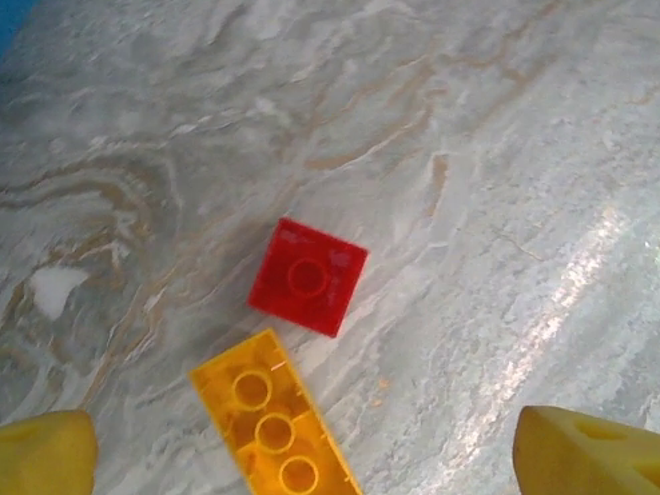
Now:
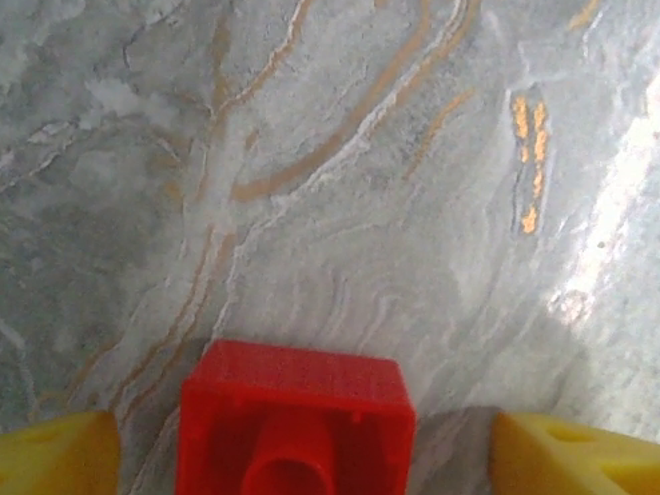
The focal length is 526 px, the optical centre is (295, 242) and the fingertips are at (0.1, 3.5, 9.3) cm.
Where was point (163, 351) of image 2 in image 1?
[252, 226]
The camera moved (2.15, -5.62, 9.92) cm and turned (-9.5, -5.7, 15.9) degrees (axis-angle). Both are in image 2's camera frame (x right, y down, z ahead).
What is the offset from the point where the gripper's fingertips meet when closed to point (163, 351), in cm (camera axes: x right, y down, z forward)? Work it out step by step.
In image 1: (252, 226)
Lens distortion: small
Corrected for the turn = (252, 226) rotated by (9.5, 5.7, -15.9) degrees = (289, 144)
Disparity in y = 144 - 351 = -207 px
Pixels from centre = 144 - 242 = -98 px
Depth = (focal length · move down - pixels from centre · move ahead) / disparity = (526 · (-5.62) - (-98) · 9.92) / (-207) = (-2956.12 - (-972.16)) / (-207) = -1983.96 / (-207) = 9.6 cm
Right of the camera = (x - centre x) · depth / focal length = (163 - 295) · 9.6 / 526 = -2.4 cm
Down from the camera = (y - centre y) · depth / focal length = (351 - 242) · 9.6 / 526 = 2.0 cm
Offset = (right, down, depth) - fingertips = (-2.4, 2.0, 9.6) - (0.1, 3.5, 9.3) = (-2.5, -1.5, 0.3) cm
If I closed now, would that point be between the fingertips? maybe
